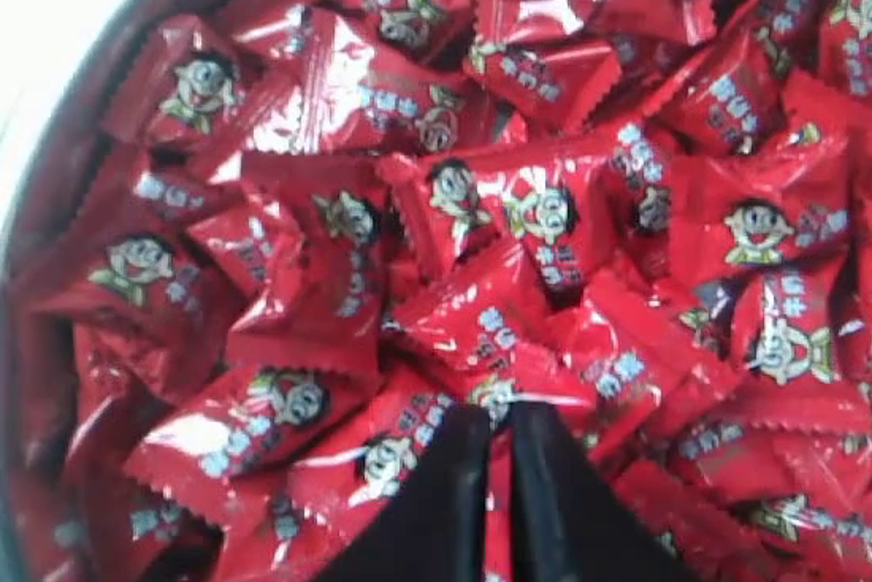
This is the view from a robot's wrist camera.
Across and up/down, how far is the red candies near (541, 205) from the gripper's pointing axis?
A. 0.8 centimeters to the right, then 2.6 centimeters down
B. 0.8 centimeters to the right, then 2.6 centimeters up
B
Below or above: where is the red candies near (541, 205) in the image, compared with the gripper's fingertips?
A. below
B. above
B
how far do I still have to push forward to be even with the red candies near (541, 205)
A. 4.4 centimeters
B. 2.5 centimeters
A
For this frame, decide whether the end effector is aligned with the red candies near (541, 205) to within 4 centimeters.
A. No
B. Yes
B
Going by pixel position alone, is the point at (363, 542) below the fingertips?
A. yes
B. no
A
